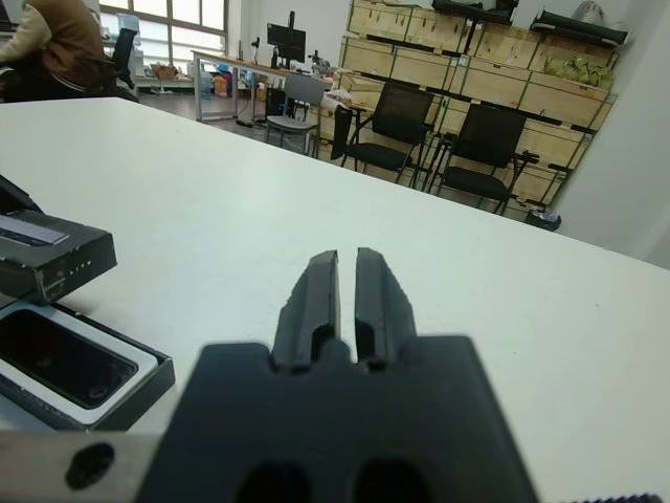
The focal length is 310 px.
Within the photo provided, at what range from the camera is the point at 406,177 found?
281.9 centimetres

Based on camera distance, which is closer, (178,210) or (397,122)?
(178,210)

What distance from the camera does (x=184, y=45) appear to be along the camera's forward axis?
169.46 inches

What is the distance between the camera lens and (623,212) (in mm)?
2274

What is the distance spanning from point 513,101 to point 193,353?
3.056 metres

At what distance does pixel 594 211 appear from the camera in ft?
7.843

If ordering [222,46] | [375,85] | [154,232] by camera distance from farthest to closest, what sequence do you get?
[222,46] > [375,85] > [154,232]

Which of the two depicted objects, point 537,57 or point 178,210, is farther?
point 537,57

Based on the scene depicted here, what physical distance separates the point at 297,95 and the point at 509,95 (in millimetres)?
1778

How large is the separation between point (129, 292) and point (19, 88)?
2.465 metres

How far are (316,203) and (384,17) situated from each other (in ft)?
10.347

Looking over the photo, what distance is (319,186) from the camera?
0.542 metres

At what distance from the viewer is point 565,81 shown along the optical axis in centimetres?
232.9

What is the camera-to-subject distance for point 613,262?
0.519 meters

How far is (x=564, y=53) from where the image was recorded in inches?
95.34

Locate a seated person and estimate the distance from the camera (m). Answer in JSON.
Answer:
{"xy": [58, 47], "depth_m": 1.700}

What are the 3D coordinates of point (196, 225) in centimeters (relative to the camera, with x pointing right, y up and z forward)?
(-16.2, 4.7, 33.8)

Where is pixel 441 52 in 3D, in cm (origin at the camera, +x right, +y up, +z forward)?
(82.3, 185.9, 266.2)
